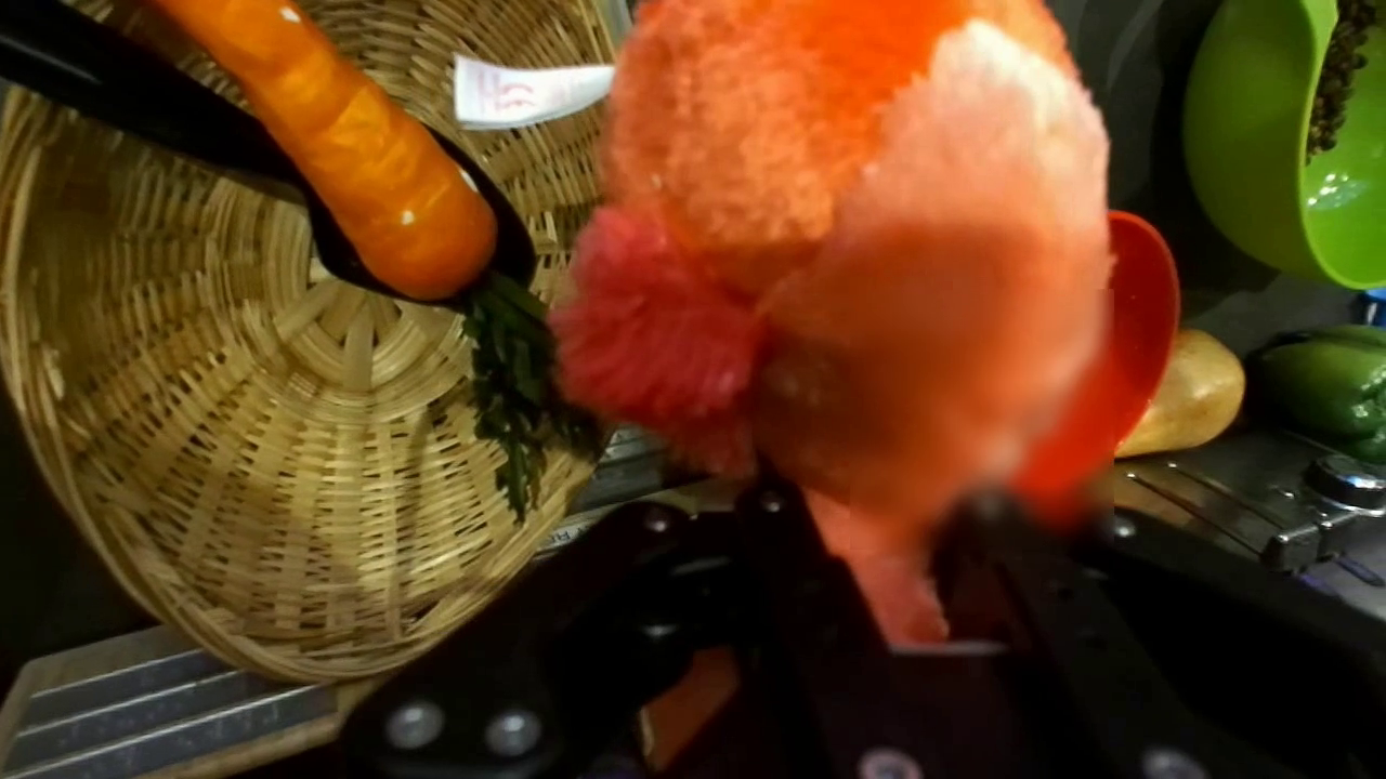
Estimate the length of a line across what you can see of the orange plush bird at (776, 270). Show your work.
Physical size: about 8.1 cm
Edge pixels: (591, 223), (1092, 352)
Size in pixels = sqrt((1092 - 591)^2 + (352 - 223)^2) = 517 px
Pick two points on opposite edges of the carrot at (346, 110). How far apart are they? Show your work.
Physical size: about 2.9 cm
Edge pixels: (290, 157), (378, 85)
Size in pixels = sqrt((378 - 290)^2 + (157 - 85)^2) = 114 px
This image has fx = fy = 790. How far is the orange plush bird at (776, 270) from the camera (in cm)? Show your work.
Depth = focal length * physical size / size in pixels = 790 * 8.1 / 517 = 12.4 cm
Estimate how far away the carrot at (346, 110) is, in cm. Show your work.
Depth = focal length * physical size / size in pixels = 790 * 2.9 / 114 = 20.1 cm
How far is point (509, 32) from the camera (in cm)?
24.2
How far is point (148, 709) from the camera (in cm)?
24.1
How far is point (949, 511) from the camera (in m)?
0.134
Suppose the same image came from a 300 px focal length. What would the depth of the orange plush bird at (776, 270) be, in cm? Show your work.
Depth = focal length * physical size / size in pixels = 300 * 8.1 / 517 = 4.7 cm
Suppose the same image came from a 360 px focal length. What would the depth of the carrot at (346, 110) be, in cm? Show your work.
Depth = focal length * physical size / size in pixels = 360 * 2.9 / 114 = 9.2 cm
